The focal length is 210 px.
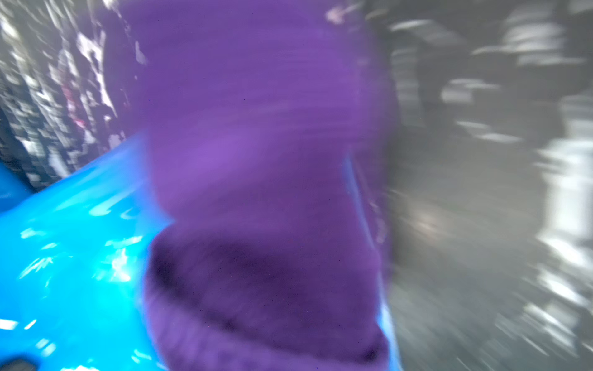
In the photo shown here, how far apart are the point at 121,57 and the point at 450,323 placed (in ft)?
0.618

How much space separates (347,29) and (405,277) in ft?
0.314

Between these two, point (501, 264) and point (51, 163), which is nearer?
point (501, 264)

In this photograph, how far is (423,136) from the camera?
3.01 inches

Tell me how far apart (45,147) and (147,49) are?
0.103 meters

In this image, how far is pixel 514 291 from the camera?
0.086m

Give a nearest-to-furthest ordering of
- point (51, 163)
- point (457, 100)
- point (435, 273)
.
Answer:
point (457, 100) → point (435, 273) → point (51, 163)

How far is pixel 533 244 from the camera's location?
0.079 metres

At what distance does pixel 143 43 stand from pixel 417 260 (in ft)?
0.480

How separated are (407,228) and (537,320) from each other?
0.202 feet

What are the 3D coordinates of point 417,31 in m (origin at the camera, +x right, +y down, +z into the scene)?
(0.038, -0.045, 0.068)

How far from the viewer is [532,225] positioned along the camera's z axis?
0.077m

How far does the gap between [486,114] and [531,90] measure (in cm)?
1.2

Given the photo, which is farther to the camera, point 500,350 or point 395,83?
point 500,350

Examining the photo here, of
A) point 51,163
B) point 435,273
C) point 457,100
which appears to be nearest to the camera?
point 457,100

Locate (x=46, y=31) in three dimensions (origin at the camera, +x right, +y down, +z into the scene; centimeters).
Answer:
(-12.2, -7.0, 9.9)

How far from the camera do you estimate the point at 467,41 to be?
0.066 metres

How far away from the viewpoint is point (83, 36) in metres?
0.095

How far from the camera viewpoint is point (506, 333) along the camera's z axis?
0.092 m

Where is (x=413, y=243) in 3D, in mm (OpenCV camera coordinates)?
(49, 23, 89)

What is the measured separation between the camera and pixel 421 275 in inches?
3.65

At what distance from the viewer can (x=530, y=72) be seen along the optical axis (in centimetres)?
6.5
